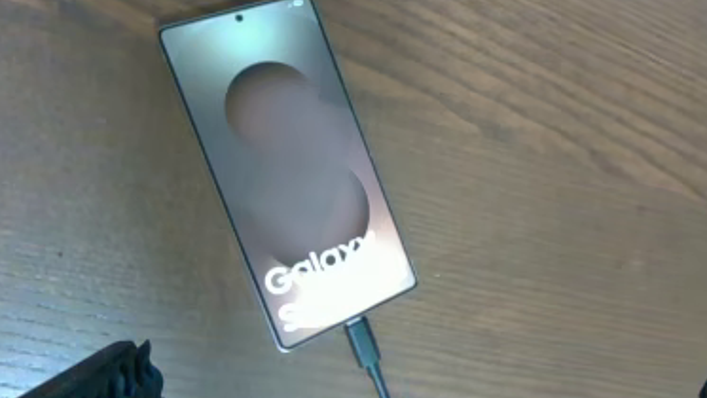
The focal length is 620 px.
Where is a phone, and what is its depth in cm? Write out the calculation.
Position in the image: (247, 54)
Edge pixels: (232, 9), (350, 319)
Apparent size = √((350 - 232)² + (319 - 9)²) = 332 px
True size ≈ 16.2 cm
Depth = focal length × true size / apparent size = 620 × 16.2 / 332 = 30.3 cm
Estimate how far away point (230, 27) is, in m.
0.294
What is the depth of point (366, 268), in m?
0.311
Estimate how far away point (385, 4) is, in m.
0.342
